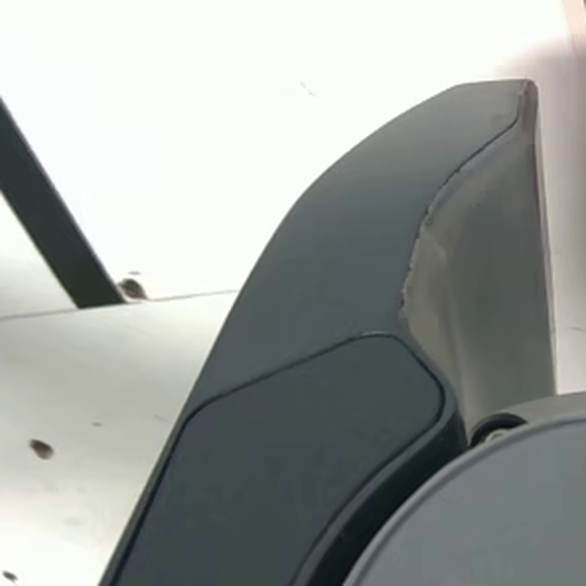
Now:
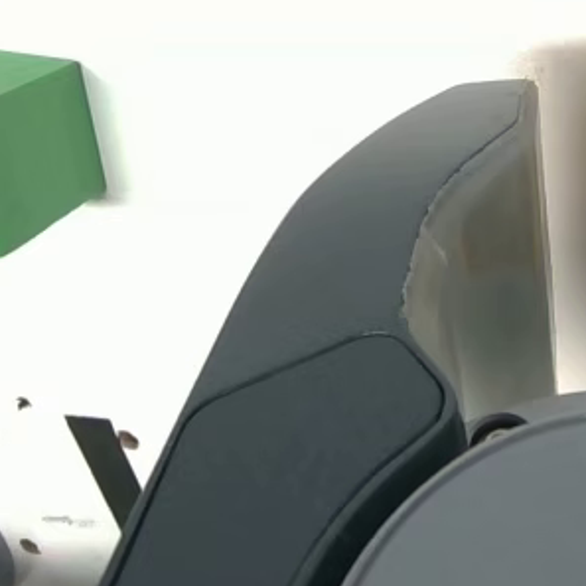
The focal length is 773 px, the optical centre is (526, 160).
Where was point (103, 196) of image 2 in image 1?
out of view
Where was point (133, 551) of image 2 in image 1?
on the gripper
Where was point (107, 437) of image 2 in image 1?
out of view
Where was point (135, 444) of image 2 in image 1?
out of view
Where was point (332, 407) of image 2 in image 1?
on the gripper
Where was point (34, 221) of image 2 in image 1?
out of view
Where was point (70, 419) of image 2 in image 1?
out of view
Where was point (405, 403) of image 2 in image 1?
on the gripper
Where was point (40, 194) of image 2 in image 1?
out of view
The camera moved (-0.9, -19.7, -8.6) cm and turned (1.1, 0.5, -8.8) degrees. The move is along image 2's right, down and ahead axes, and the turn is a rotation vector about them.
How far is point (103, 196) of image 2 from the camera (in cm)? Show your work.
Match in image 1: out of view, so can't triangulate
Depth by eye ~ 22.8 cm
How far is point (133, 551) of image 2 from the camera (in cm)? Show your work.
Match in image 1: it moves with the camera, so can't triangulate
Depth by eye ~ 6.0 cm
